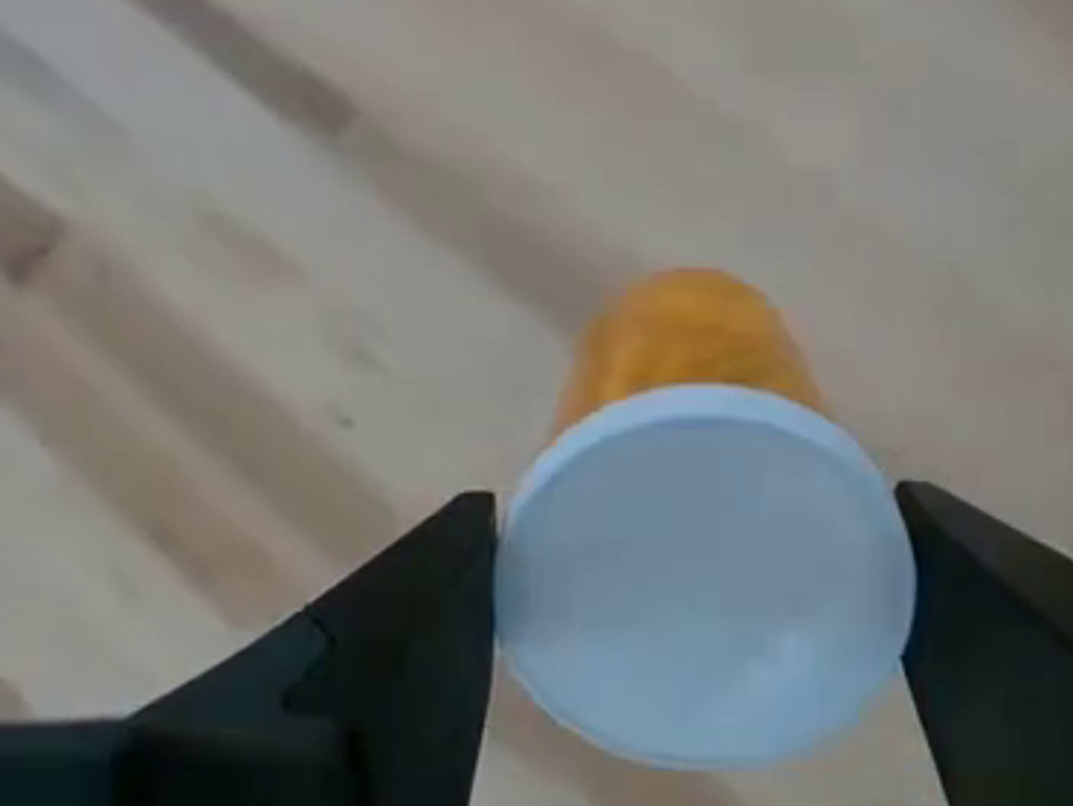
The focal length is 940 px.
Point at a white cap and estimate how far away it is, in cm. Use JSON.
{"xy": [703, 572], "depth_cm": 9.3}
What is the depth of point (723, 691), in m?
0.095
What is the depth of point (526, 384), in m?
0.354
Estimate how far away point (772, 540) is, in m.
0.091
